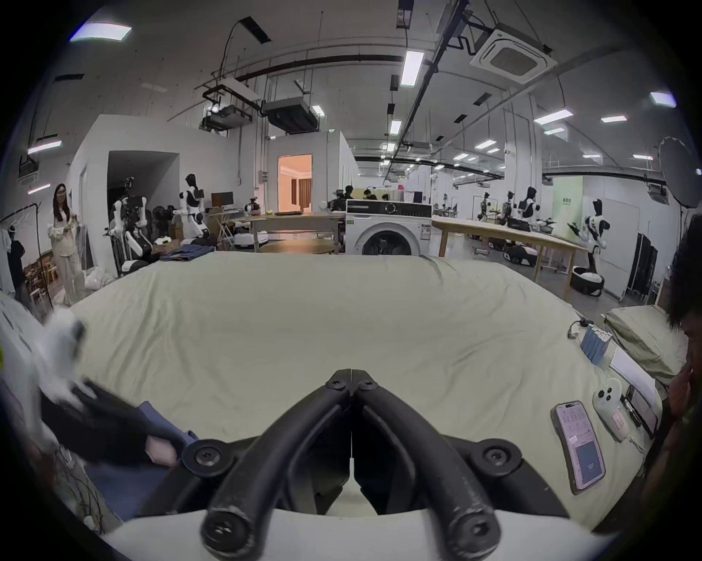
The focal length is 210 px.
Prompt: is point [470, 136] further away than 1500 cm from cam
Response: no

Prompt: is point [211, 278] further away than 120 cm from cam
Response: no

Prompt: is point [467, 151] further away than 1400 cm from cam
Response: no

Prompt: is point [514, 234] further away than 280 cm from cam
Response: no

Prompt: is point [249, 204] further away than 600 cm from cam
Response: no

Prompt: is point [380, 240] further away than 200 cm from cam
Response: no

